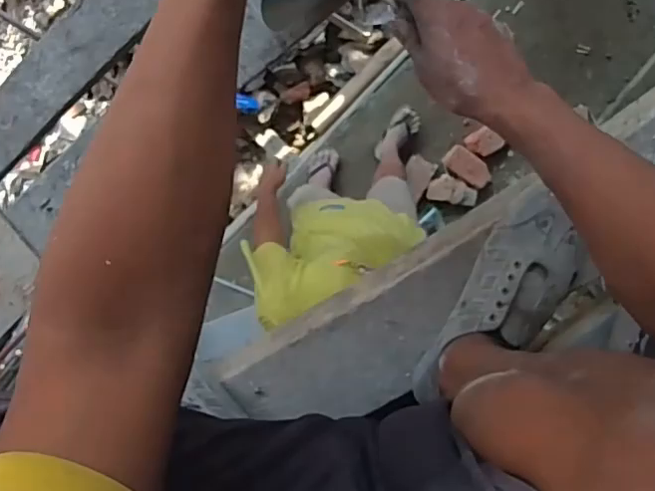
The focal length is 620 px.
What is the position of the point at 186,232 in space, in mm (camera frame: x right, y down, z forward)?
(-65, -6, 276)

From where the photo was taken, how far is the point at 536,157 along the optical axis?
15.42 inches

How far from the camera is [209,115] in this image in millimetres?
290

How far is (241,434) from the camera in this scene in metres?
0.391

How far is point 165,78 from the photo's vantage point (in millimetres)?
275

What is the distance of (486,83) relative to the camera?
417 millimetres

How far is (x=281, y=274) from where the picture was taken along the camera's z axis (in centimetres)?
128.1

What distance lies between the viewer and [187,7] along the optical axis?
0.923 ft

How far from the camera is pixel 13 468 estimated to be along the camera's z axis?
0.200m

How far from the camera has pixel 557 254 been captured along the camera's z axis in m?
0.533
